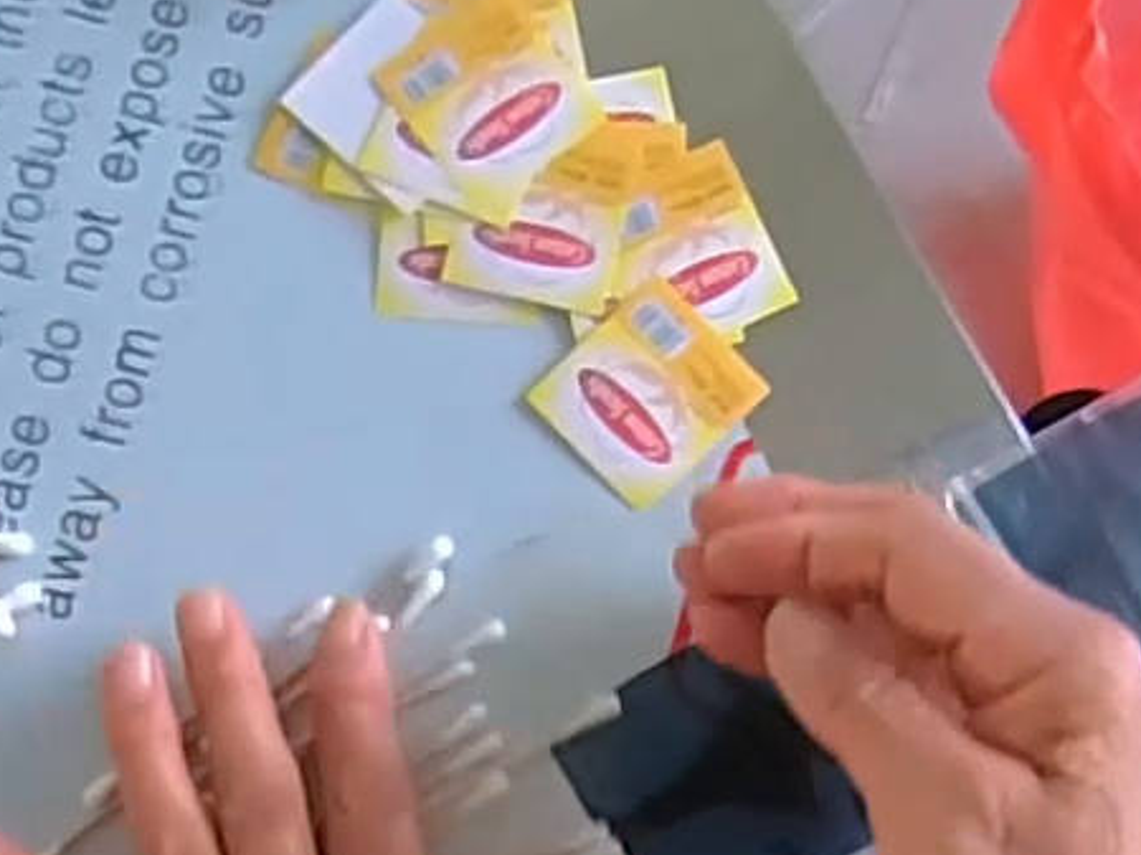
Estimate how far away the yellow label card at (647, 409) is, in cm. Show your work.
Edge pixels: (580, 462), (714, 329)
Physical size ≈ 4.4 cm
Size in the image = √((714 - 580)² + (462 - 329)²) = 189 px
Focal length ≈ 1520 px
Depth = focal length × physical size / size in the image = 1520 × 4.4 / 189 = 35.4 cm
